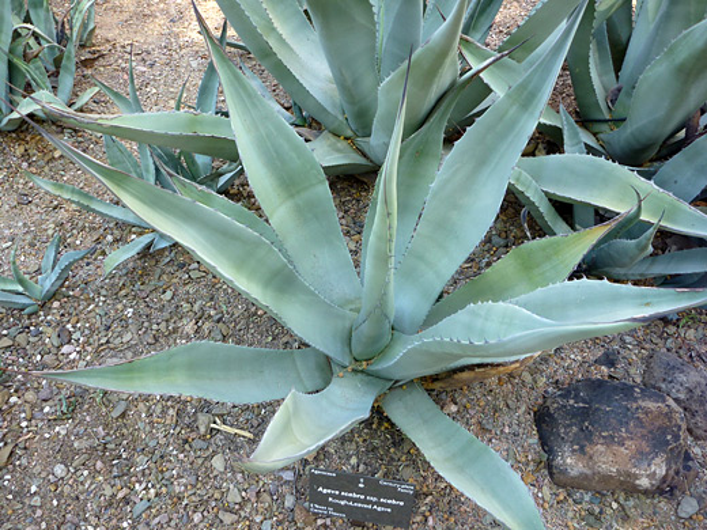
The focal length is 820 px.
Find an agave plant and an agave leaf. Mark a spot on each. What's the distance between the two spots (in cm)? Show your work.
Agave plant: at (147, 167), depth ≈ 158.8 cm
Agave leaf: at (472, 180), depth ≈ 120.9 cm
Offset in the image plane ≈ 58.0 cm
Depth offset = 158.8 − 120.9 = 37.9 cm
Total distance = √(offset in the image plane² + depth offset²) = √(58.0² + 37.9²) = 69.3 cm
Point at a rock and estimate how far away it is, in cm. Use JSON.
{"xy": [612, 438], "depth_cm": 129.5}
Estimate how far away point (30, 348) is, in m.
1.48
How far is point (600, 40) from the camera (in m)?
1.69
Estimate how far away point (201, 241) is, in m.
1.09
